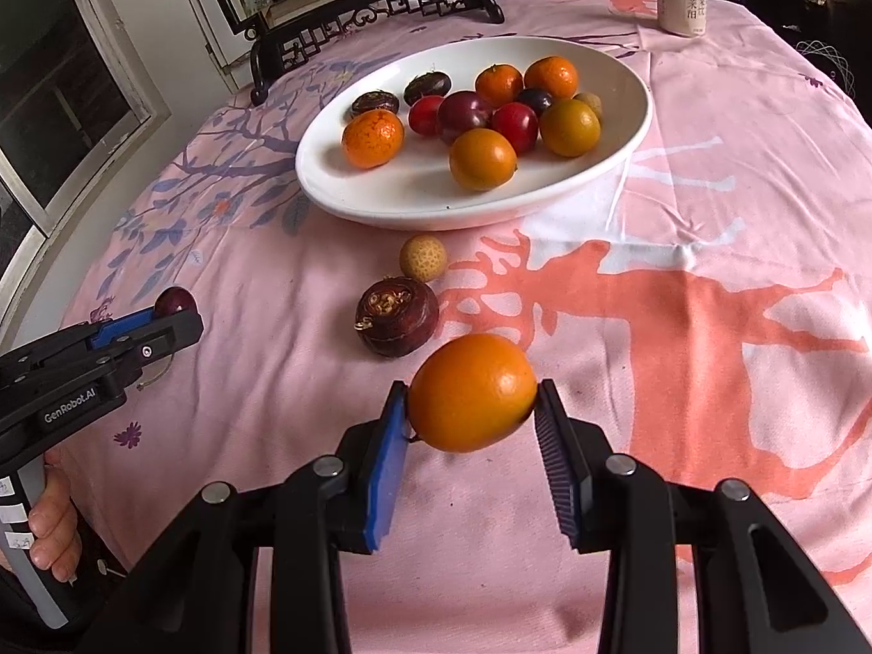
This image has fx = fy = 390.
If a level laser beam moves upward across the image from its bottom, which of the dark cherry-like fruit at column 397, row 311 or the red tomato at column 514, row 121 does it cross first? the dark cherry-like fruit
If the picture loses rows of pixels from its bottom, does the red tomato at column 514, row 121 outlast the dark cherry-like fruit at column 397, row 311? yes
